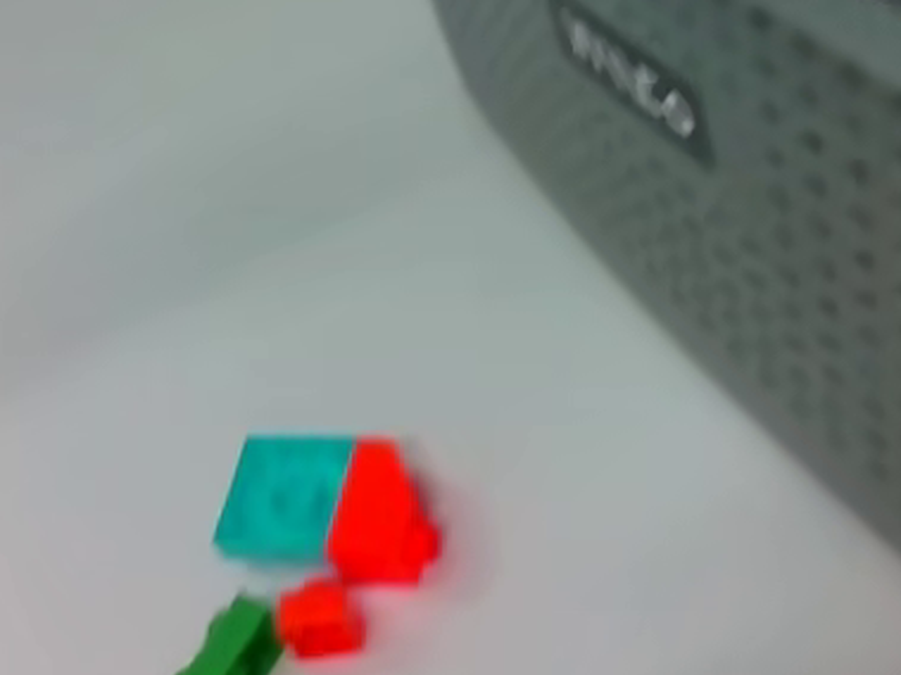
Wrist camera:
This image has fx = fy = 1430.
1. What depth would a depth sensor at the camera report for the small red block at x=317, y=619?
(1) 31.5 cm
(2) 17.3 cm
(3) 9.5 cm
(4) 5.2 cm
(1)
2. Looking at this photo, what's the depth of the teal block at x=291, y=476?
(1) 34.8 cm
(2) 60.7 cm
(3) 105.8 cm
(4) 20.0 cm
(1)
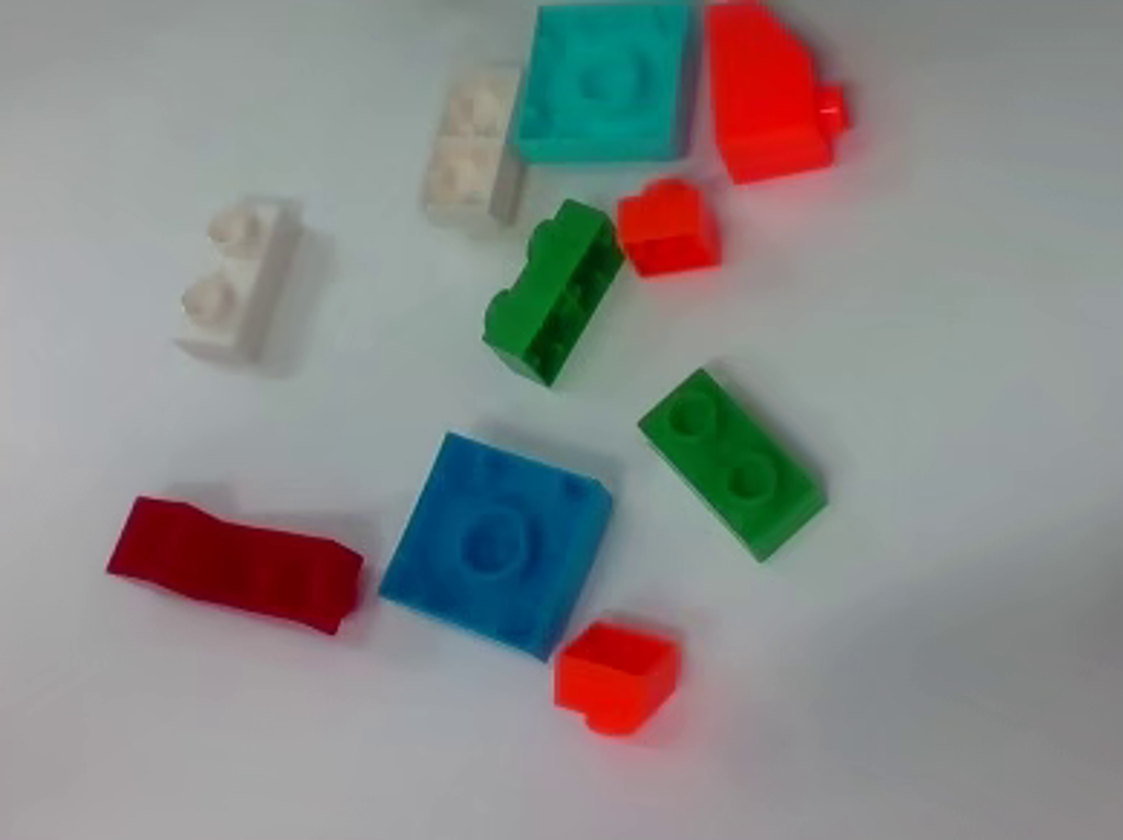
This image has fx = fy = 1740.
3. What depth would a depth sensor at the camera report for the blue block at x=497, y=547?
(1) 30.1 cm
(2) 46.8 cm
(1)
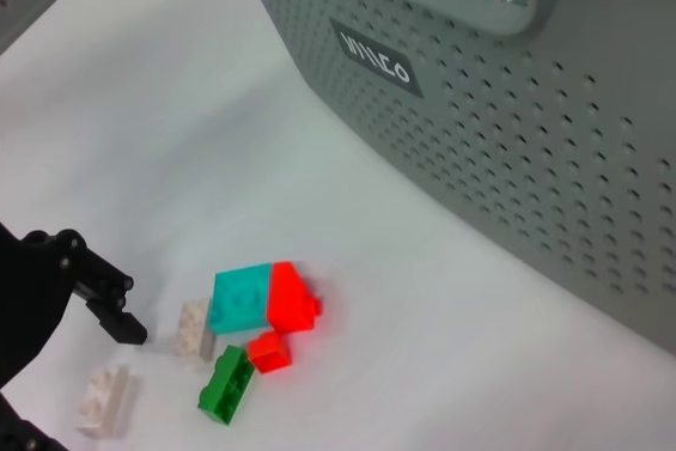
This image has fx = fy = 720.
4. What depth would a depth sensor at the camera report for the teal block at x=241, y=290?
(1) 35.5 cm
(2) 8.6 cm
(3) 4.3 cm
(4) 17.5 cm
(1)
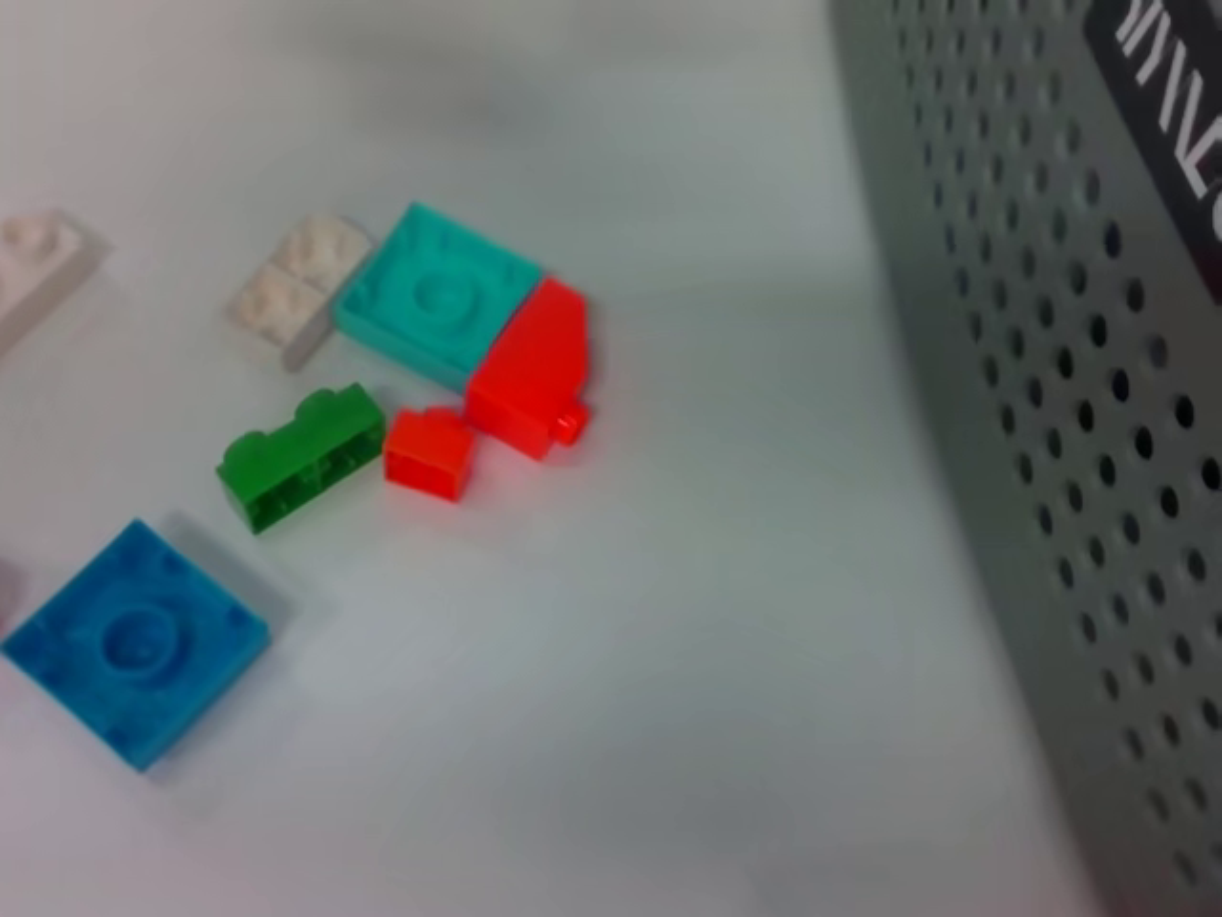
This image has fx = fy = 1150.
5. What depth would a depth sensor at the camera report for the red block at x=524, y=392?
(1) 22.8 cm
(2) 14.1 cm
(1)
